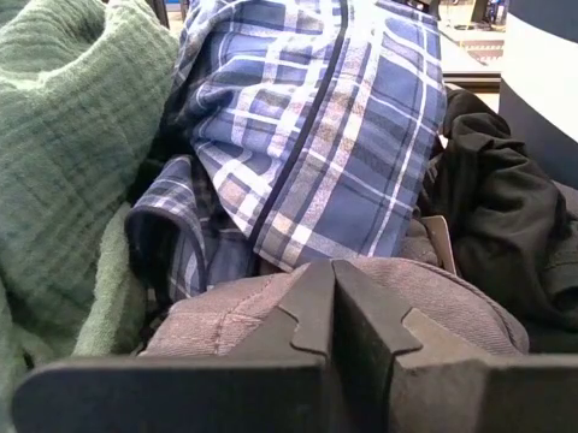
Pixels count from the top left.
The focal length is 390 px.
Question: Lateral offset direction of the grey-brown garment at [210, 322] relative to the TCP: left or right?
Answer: Relative to the end effector, the grey-brown garment at [210, 322] falls on the left.

